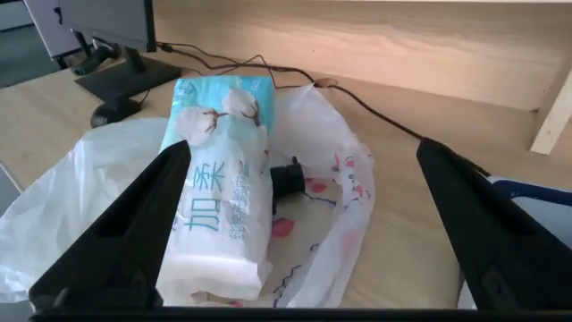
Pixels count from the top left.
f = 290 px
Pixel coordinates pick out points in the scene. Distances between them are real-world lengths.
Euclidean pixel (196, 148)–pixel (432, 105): 0.346 m
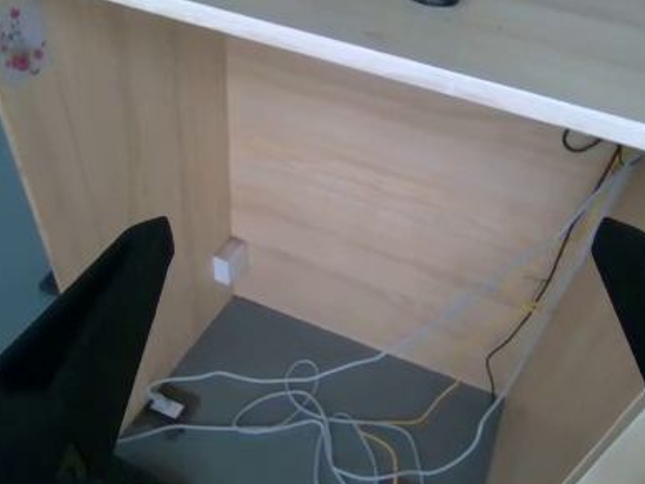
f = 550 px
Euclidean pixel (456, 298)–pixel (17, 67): 0.870 m
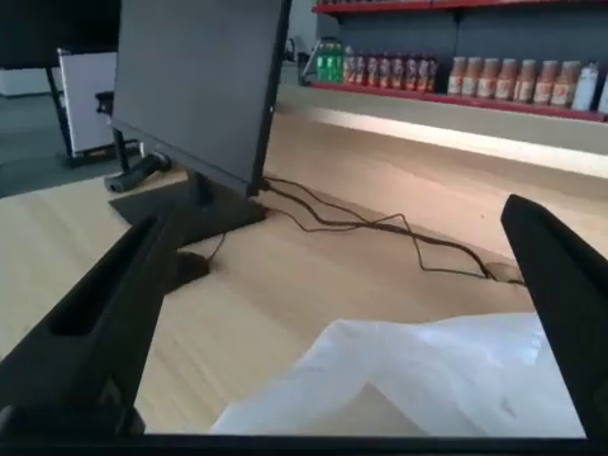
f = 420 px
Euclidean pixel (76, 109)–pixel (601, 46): 1.807 m
